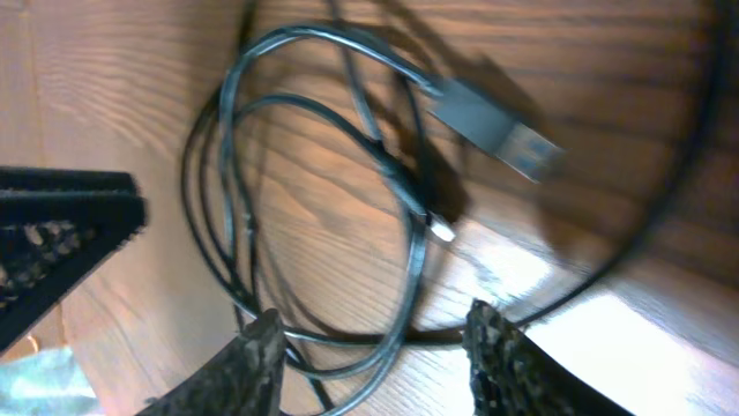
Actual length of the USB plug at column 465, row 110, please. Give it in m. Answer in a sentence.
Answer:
Measured end to end, the USB plug at column 465, row 110 is approximately 0.040 meters.
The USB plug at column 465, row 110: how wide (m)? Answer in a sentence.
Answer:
To fit around the USB plug at column 465, row 110, the fingers should spread 0.013 meters.
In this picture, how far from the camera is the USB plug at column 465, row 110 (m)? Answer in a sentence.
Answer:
From where the picture was taken, the USB plug at column 465, row 110 is about 0.117 meters away.
